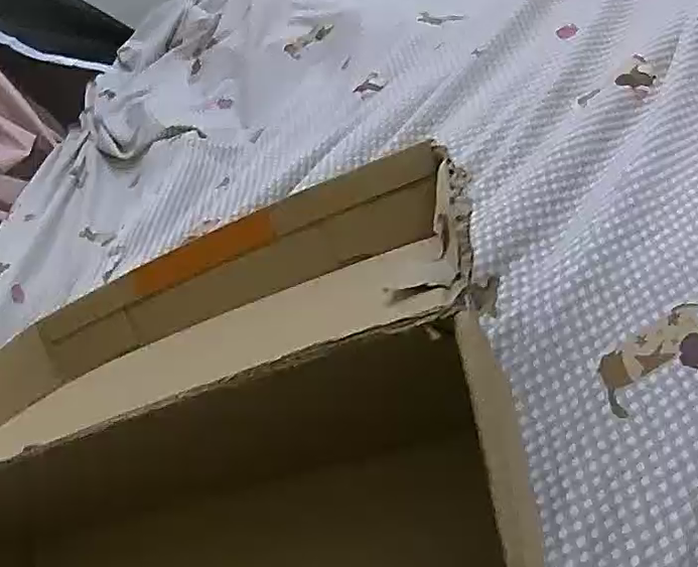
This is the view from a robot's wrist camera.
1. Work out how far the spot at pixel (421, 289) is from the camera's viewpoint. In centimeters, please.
I'd estimate 18.2 cm.
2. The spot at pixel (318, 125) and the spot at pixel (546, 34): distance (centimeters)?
25.4 cm or so.
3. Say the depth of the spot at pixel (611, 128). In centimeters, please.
Estimated at 39.8 cm.
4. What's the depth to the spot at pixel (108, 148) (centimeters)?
Close to 94.1 cm.
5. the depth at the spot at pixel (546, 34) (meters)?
The spot at pixel (546, 34) sits about 0.536 m away.
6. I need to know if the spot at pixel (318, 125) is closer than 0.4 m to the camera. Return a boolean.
false
